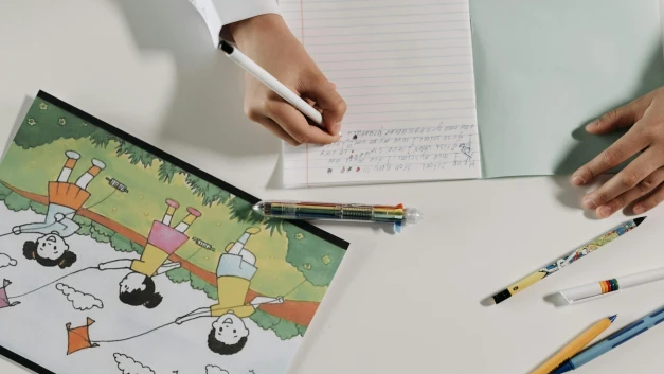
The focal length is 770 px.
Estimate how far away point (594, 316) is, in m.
0.673
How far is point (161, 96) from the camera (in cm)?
68.2
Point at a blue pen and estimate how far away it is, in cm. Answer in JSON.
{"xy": [631, 332], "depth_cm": 66.7}
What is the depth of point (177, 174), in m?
0.669
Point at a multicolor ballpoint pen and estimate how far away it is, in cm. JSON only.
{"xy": [338, 212], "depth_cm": 65.8}
